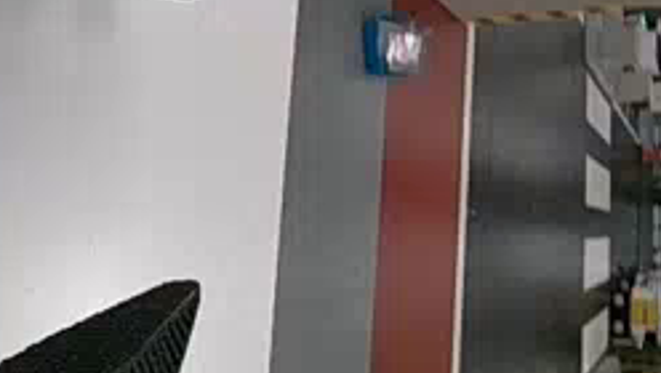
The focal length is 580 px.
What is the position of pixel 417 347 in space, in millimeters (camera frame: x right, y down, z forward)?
(390, 712, 2599)

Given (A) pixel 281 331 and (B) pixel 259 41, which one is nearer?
(B) pixel 259 41

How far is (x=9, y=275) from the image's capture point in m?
0.324

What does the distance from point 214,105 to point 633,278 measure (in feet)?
33.017

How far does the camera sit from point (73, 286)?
35.2 cm

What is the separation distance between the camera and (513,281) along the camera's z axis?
380.9 cm

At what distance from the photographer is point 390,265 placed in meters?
2.370

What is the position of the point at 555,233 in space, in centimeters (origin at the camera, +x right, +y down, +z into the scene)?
(196.6, 41.8, 487.2)

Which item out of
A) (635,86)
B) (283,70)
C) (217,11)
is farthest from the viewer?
(635,86)

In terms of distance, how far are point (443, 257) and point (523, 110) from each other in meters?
1.676

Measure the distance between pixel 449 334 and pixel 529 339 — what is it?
1.584m

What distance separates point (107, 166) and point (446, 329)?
270.2 centimetres

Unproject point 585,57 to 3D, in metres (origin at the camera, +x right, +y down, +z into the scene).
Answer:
(2.818, -1.427, 5.991)

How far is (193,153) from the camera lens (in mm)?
416

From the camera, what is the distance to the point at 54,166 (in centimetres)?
33.8

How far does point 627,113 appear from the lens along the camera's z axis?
8.865m

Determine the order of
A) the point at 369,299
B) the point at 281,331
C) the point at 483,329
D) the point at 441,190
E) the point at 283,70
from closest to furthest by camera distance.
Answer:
the point at 283,70 → the point at 281,331 → the point at 369,299 → the point at 441,190 → the point at 483,329

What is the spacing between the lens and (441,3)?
2724mm

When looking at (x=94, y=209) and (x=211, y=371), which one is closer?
(x=94, y=209)

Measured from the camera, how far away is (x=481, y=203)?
327.9cm

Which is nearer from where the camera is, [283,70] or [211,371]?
[211,371]

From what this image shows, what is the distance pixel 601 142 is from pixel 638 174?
3803 mm

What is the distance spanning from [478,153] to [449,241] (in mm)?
622
